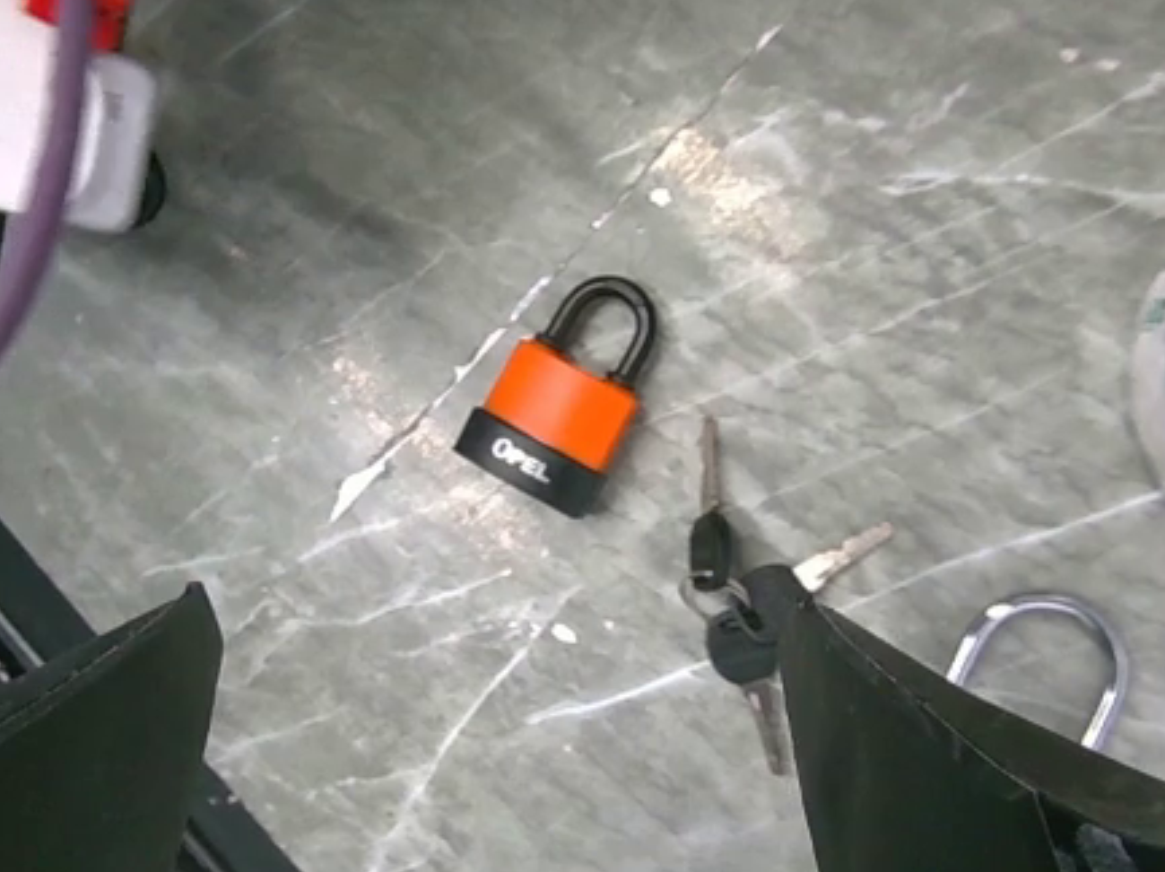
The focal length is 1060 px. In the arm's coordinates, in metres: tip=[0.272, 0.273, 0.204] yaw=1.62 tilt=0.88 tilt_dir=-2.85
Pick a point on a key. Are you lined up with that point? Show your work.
Key: pixel (711, 534)
Where the gripper would land if lowered vertically: (690, 534)
Gap right in the image: about 0.007 m
Gap up in the image: about 0.001 m
Image right, in the arm's axes = (cos(yaw), sin(yaw)) = (cos(1.62), sin(1.62)) = (-0.049, 0.999)
Image up, in the arm's axes = (-sin(yaw), cos(yaw)) = (-0.999, -0.049)
Move = gap right * image right + gap up * image up = 0.007 * (-0.049, 0.999) + 0.001 * (-0.999, -0.049) = (-0.001, 0.007) m
New position = tip + move = (0.272, 0.273) + (-0.001, 0.007) = (0.271, 0.280) m
Distance to move = sqrt((-0.001)^2 + 0.007^2) = 0.007 m
Lined up (within 0.02 m)? 0.007 < 0.02, so yes
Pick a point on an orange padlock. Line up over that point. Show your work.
Orange padlock: pixel (550, 426)
Where the gripper would land if lowered vertically: (690, 534)
Gap right in the image: about -0.040 m
Gap up in the image: about 0.034 m
Image right, in the arm's axes = (cos(yaw), sin(yaw)) = (cos(1.62), sin(1.62)) = (-0.049, 0.999)
Image up, in the arm's axes = (-sin(yaw), cos(yaw)) = (-0.999, -0.049)
Move = gap right * image right + gap up * image up = -0.040 * (-0.049, 0.999) + 0.034 * (-0.999, -0.049) = (-0.032, -0.042) m
New position = tip + move = (0.272, 0.273) + (-0.032, -0.042) = (0.240, 0.231) m
Distance to move = sqrt((-0.032)^2 + (-0.042)^2) = 0.053 m
Lined up before the move (within 0.02 m)? 0.053 >= 0.02, so no
